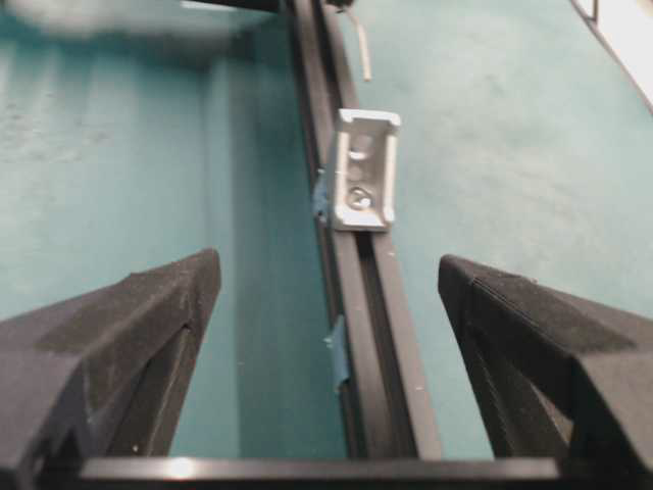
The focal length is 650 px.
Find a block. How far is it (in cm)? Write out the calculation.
Pixel: (361, 169)
Edge pixels: (361, 229), (369, 110)
Size in the image = √((369 − 361)² + (229 − 110)²) = 119 px
True size ≈ 3.8 cm
Distance = focal length × true size / size in the image = 650 × 3.8 / 119 = 20.8 cm
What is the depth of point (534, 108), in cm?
34.6
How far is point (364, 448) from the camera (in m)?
0.16
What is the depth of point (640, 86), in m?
0.39
